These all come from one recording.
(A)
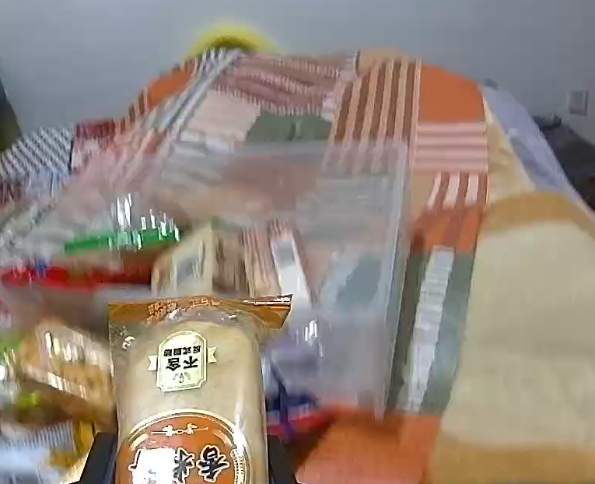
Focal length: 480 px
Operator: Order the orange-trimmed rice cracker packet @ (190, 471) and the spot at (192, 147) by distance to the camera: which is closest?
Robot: The orange-trimmed rice cracker packet @ (190, 471)
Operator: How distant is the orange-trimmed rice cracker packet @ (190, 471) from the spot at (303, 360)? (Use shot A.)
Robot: 14.2 cm
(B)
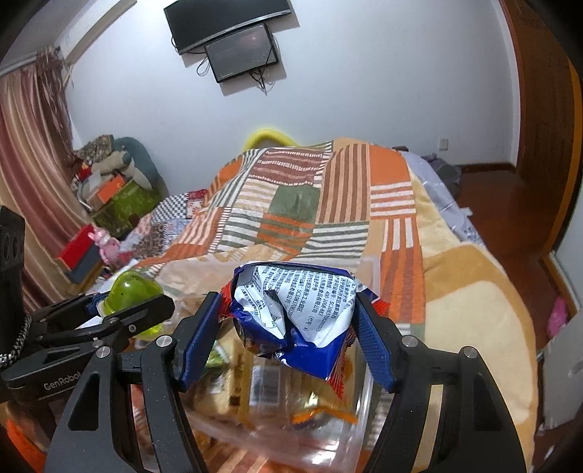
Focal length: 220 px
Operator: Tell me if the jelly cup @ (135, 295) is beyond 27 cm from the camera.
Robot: Nope
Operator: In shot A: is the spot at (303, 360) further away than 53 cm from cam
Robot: Nope
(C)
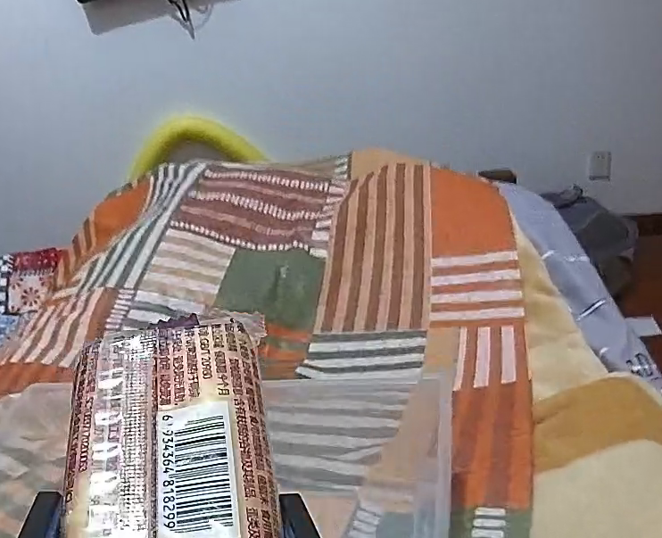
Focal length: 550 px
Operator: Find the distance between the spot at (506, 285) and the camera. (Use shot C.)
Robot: 55.8 cm
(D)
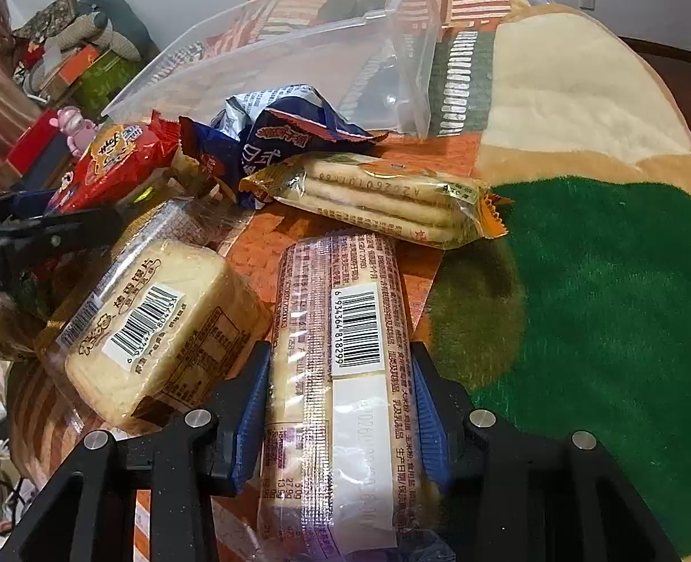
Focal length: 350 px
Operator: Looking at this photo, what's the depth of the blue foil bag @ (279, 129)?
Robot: 14.0 cm
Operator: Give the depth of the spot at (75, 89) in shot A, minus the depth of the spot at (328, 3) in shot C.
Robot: 23.4 cm
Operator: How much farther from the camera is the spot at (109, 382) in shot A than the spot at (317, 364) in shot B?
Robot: 14.9 cm
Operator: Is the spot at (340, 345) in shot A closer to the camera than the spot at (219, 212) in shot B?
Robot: Yep
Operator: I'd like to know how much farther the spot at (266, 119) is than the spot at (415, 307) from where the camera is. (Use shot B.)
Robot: 108.3 cm
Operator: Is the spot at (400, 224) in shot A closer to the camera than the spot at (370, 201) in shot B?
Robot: Yep
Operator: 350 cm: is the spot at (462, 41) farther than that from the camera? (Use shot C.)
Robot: Nope
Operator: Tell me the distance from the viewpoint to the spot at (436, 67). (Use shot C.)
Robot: 147.3 cm
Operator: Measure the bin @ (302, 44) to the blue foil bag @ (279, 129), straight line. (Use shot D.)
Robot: 5.0 cm
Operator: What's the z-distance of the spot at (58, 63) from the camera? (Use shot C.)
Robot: 134.1 cm
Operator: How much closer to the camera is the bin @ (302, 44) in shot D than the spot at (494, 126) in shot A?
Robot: 47.1 cm
